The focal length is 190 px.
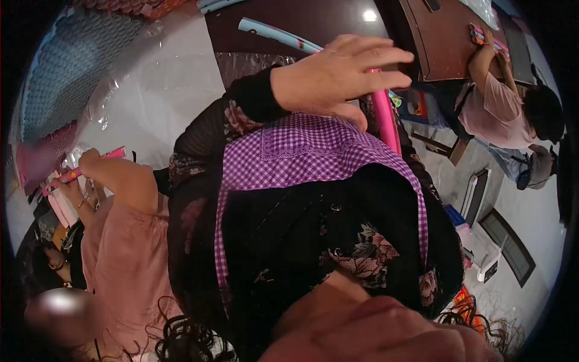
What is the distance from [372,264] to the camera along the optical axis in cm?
12.1

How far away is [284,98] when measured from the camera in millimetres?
181

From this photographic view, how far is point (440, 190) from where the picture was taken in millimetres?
1689

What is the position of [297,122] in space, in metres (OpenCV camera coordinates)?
(0.013, -0.088, 0.264)

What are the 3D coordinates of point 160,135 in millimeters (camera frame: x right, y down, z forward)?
(-466, -167, 534)

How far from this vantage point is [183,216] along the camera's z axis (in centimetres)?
20.4

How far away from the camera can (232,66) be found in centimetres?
43.5

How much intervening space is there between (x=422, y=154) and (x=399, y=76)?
5.690ft

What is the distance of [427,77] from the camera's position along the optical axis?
0.381 m

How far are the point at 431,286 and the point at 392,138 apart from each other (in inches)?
8.20

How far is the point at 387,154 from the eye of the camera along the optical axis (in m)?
0.200

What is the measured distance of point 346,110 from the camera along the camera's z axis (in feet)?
0.654

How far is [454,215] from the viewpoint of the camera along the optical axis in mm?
1726

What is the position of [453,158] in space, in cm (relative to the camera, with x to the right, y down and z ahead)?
(124.4, -17.2, 98.0)
